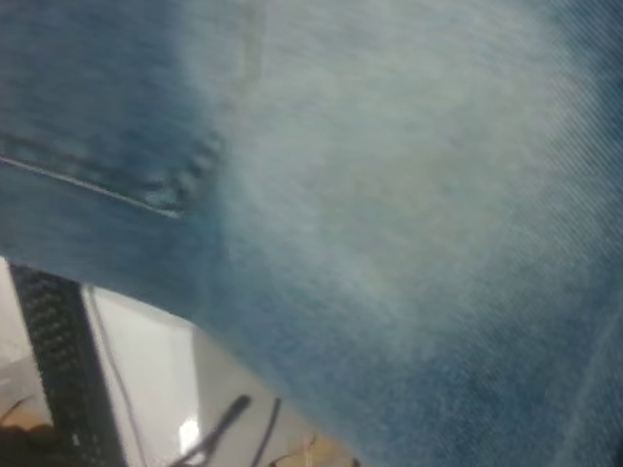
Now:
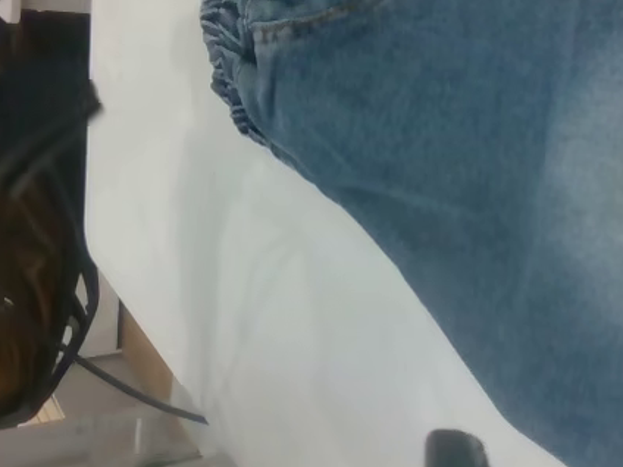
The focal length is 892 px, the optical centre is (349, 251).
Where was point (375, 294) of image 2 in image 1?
out of view
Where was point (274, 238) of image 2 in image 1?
out of view
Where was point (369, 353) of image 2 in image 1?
out of view
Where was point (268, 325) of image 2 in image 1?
out of view
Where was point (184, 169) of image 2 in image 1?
out of view
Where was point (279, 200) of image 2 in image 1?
out of view
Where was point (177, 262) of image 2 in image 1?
out of view
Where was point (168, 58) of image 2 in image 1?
out of view
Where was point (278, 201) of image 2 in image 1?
out of view
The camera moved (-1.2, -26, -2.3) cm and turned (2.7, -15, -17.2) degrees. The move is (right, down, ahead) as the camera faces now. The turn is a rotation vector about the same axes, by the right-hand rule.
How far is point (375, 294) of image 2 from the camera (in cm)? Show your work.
Match in image 1: out of view, so can't triangulate
Depth by eye ≈ 44.2 cm
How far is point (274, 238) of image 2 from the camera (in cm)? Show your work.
Match in image 1: out of view, so can't triangulate
Depth by eye ≈ 53.5 cm
